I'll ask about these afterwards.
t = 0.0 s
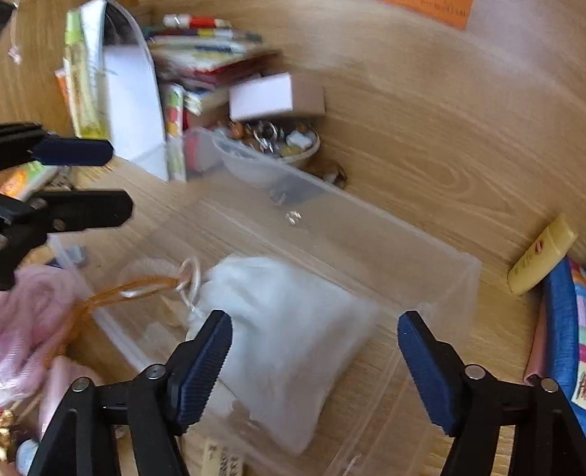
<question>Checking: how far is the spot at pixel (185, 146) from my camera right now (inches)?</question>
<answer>9 in.</answer>
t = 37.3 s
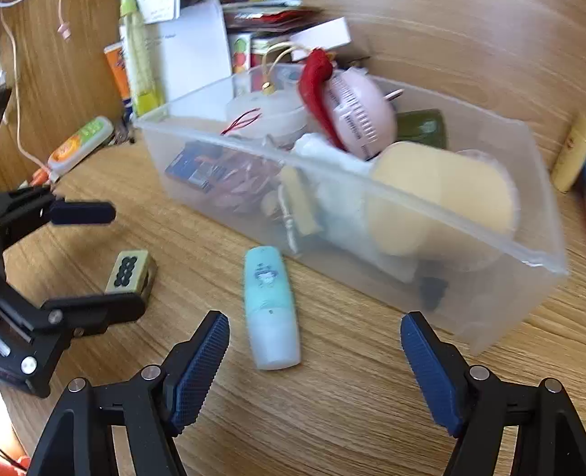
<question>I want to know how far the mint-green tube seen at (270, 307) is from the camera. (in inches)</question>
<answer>5 in.</answer>
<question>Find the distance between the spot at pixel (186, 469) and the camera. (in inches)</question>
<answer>3 in.</answer>
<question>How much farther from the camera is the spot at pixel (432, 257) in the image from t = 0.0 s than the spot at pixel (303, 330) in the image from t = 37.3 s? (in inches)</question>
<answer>1 in.</answer>
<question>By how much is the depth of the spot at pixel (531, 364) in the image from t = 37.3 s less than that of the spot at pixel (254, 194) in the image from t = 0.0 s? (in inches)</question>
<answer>6 in.</answer>
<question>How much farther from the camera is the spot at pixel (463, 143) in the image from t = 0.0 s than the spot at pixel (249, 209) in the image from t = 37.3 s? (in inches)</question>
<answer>3 in.</answer>
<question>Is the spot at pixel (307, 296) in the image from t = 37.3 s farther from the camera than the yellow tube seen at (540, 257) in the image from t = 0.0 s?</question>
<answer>No.</answer>
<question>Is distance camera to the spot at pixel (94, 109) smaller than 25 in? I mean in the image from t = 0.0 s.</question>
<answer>Yes.</answer>
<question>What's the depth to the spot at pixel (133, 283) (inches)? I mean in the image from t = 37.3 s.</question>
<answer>6 in.</answer>
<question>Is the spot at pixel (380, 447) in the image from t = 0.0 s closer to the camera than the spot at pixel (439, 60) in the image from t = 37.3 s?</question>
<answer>Yes.</answer>
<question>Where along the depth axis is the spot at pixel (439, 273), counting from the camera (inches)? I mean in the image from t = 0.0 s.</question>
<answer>7 in.</answer>
